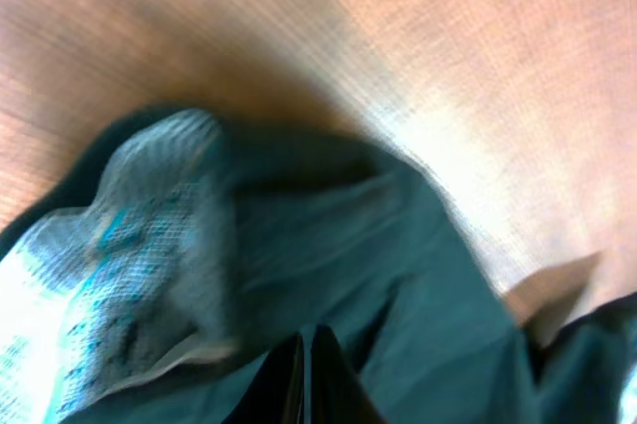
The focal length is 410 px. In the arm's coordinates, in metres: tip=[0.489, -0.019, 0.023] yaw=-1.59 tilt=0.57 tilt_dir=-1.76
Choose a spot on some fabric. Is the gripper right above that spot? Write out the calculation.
Fabric: at (248, 238)
Where the gripper would land: (256, 276)
Error right in the image ≈ 0.000 m
Error up in the image ≈ 0.012 m
Image right, in the arm's axes = (cos(yaw), sin(yaw)) = (cos(-1.59), sin(-1.59)) = (-0.019, -1.000)
Image up, in the arm's axes = (-sin(yaw), cos(yaw)) = (1.000, -0.019)
Move = error right · image right + error up · image up = 0.000 · (-0.019, -1.000) + 0.012 · (1.000, -0.019) = (0.012, 0.000) m
New position = tip + move = (0.489, -0.019) + (0.012, 0.000) = (0.501, -0.019) m
Length of the move = √(0.012² + 0.000²) = 0.012 m
Lined up (within 0.02 m)? 0.012 < 0.02, so yes
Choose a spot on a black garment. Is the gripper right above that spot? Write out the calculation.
Black garment: at (353, 261)
Where the gripper would land: (256, 276)
Error right in the image ≈ 0.034 m
Error up in the image ≈ -0.009 m, ignoring height (the point only appears above the landing spot because of the viewpoint)
Image right, in the arm's axes = (cos(yaw), sin(yaw)) = (cos(-1.59), sin(-1.59)) = (-0.019, -1.000)
Image up, in the arm's axes = (-sin(yaw), cos(yaw)) = (1.000, -0.019)
Move = error right · image right + error up · image up = 0.034 · (-0.019, -1.000) + (-0.009) · (1.000, -0.019) = (-0.010, -0.034) m
New position = tip + move = (0.489, -0.019) + (-0.010, -0.034) = (0.479, -0.053) m
Length of the move = √((-0.010)² + (-0.034)²) = 0.035 m
Lined up (within 0.02 m)? 0.035 ≥ 0.02, so no
